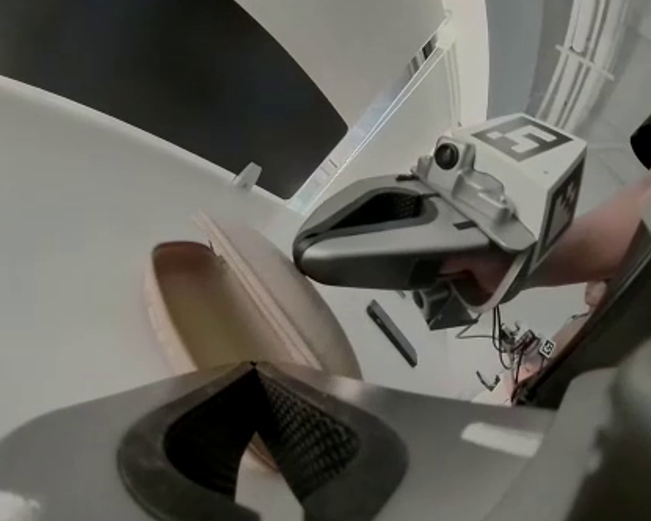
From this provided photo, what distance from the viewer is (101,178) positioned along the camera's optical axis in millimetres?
149

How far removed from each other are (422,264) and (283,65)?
40.9 cm

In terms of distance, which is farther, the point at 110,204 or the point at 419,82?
the point at 419,82

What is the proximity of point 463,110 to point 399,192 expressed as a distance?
1.711 meters

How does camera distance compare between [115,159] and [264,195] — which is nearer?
[115,159]

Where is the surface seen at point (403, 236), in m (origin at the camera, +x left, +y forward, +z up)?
(-0.041, 0.126, 0.012)

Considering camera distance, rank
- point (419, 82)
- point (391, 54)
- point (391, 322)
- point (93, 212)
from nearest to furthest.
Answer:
point (93, 212) → point (391, 322) → point (391, 54) → point (419, 82)

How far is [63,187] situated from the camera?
0.352ft

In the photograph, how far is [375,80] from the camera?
28.19 inches

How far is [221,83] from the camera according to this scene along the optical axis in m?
0.291

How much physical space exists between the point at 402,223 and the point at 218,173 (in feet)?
1.319

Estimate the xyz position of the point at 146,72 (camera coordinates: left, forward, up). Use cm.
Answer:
(22.7, 20.6, 26.2)

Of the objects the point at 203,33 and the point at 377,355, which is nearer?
the point at 203,33

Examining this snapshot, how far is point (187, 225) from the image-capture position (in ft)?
0.725

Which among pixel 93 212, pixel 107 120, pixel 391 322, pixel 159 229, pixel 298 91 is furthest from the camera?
pixel 391 322

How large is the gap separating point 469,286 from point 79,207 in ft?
0.939

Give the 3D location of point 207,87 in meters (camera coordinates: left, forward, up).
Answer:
(0.166, 0.281, 0.271)

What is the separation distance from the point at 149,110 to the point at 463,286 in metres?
0.429

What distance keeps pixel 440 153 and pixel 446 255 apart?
79mm

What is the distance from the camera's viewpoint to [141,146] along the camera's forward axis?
0.248 m

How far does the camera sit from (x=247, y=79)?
0.312 metres

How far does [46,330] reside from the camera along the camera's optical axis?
6.1cm

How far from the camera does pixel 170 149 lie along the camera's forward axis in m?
0.313
